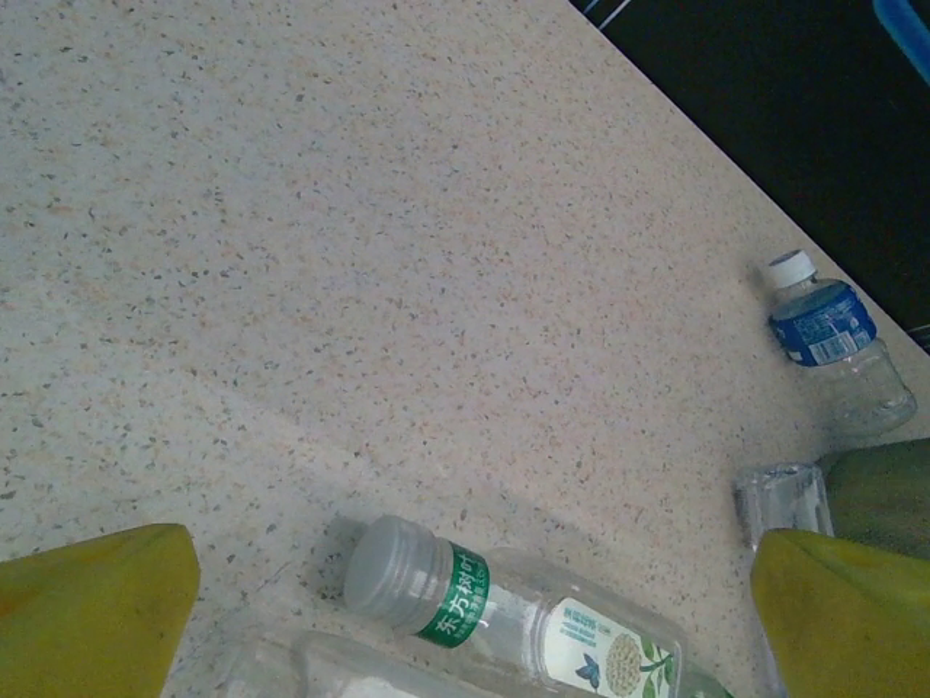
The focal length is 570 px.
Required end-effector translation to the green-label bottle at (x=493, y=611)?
right: 0.9cm, down: 12.6cm and forward: 8.8cm

